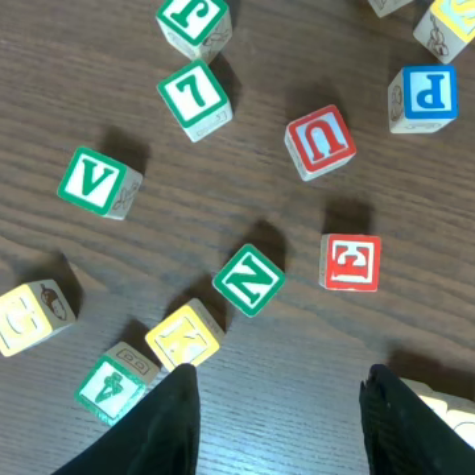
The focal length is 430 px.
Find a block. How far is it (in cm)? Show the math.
Location: (29, 314)
Opposite edges: (13, 290), (41, 341)
Size in the image = √((41 − 13)² + (341 − 290)²) = 58 px
Actual size ≈ 3.1 cm
Depth = focal length × actual size / size in the image = 430 × 3.1 / 58 = 23.0 cm
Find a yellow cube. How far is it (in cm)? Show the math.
Location: (185, 341)
Opposite edges: (169, 315), (203, 361)
Size in the image = √((203 − 169)² + (361 − 315)²) = 57 px
Actual size ≈ 3.1 cm
Depth = focal length × actual size / size in the image = 430 × 3.1 / 57 = 23.4 cm
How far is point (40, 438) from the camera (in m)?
0.26
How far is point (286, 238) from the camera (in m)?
0.26
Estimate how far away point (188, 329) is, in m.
0.23
